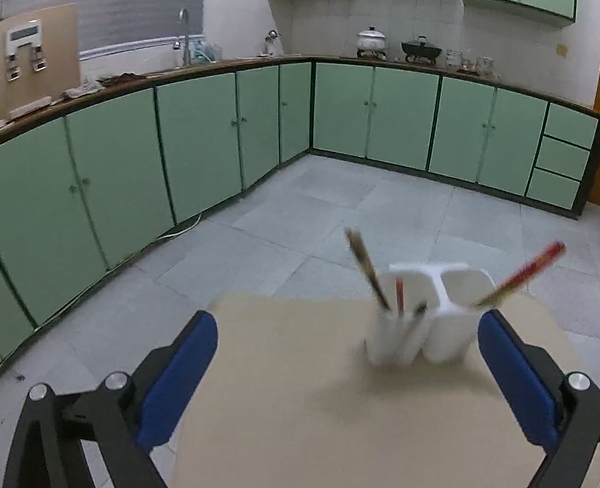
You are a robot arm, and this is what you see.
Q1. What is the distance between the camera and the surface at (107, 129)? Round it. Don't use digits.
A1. One hundred seven centimetres

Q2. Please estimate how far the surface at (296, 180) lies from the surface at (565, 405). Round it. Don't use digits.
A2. Two hundred seventeen centimetres

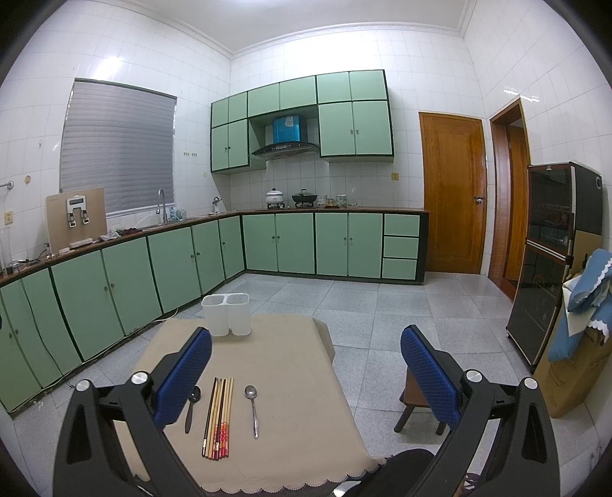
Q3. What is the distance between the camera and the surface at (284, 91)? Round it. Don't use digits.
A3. Two hundred thirty-one centimetres

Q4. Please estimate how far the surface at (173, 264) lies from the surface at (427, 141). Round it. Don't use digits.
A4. Three hundred eleven centimetres

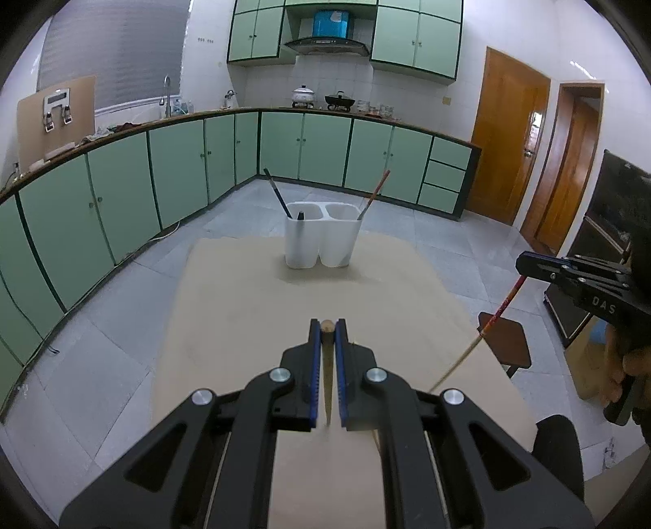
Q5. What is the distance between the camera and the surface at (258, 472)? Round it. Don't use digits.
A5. Four centimetres

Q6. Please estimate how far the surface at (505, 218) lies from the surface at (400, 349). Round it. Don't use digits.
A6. Three hundred eleven centimetres

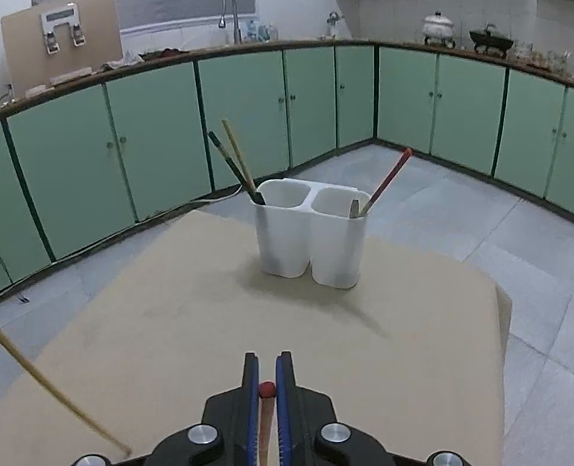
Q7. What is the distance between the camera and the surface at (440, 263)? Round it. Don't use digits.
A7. Fifty-five centimetres

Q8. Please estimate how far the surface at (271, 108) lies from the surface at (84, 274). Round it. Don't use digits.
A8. One hundred twenty-six centimetres

